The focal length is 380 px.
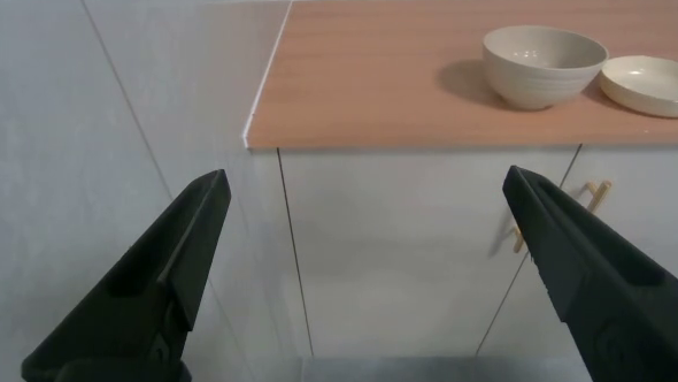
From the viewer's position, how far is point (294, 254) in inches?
22.74

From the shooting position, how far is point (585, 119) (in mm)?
445

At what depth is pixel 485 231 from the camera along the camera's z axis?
55.4 cm

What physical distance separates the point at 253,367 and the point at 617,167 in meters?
0.536

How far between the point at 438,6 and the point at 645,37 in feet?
1.290

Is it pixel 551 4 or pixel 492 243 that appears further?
pixel 551 4

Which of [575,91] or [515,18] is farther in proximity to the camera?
[515,18]

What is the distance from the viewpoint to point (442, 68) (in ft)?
1.832

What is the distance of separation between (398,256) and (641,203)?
35.7 centimetres

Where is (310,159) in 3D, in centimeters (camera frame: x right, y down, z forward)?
(-3.4, -3.8, 45.1)

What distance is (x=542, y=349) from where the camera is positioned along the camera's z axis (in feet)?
2.889

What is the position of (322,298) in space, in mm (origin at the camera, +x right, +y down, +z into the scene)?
(-31, 196, 678)

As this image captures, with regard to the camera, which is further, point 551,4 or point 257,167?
point 551,4

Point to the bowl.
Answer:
(545,65)

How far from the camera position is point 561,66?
0.507 m

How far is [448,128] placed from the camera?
16.74 inches

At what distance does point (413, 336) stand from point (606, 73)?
614 mm

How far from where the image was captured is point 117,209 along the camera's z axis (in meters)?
0.191
